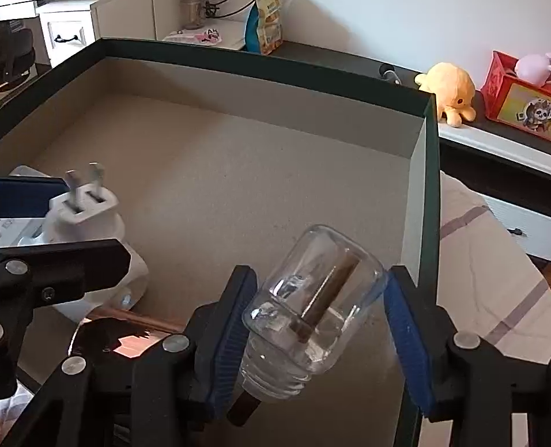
front-most of the spot at (344, 330), the spot at (158, 126): The spot at (344, 330).
the spot at (45, 265) depth (from camera): 93mm.
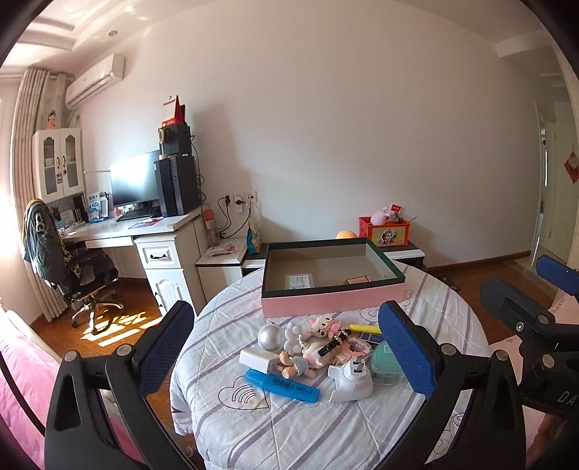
front-most of the spot at (132, 180), the spot at (199, 396): The spot at (199, 396).
the spot at (244, 270) depth (from camera): 1329mm.
